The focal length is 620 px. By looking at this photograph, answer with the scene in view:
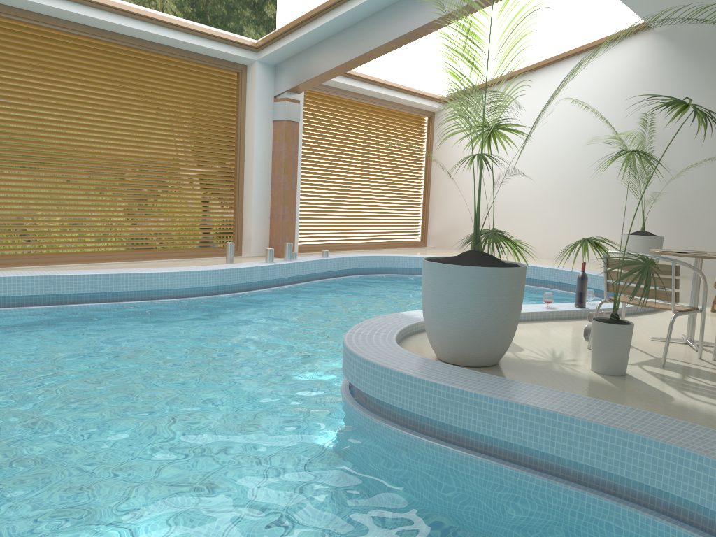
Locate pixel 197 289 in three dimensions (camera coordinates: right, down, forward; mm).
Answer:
(-1939, 258, 7491)

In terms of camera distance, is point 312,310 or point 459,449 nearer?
point 459,449

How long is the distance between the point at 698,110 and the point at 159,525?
3.59 meters

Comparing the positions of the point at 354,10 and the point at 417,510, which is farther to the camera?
the point at 354,10

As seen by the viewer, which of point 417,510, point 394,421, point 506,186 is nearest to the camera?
point 417,510

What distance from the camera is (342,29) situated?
8.91 meters

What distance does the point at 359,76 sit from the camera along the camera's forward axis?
443 inches

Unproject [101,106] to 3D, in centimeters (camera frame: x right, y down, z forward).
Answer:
(-343, -216, 829)

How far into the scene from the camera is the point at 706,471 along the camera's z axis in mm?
2425

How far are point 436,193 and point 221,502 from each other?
11.9 meters

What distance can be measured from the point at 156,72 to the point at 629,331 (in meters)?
7.45

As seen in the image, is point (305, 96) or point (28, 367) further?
point (305, 96)

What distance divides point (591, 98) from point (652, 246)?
128 inches

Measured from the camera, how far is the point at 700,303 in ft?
23.7

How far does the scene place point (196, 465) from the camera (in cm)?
289

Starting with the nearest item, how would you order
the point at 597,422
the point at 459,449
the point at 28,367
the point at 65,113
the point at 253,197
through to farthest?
the point at 597,422, the point at 459,449, the point at 28,367, the point at 65,113, the point at 253,197

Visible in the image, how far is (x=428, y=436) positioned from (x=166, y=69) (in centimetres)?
740

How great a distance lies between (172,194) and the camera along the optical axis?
9.25m

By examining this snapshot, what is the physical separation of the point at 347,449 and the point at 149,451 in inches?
38.2

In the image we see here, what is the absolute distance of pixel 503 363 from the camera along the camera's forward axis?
401cm

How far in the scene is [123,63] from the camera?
334 inches

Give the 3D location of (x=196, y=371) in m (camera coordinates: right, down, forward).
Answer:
(-1.14, 0.73, 4.39)

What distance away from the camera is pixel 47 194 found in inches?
311
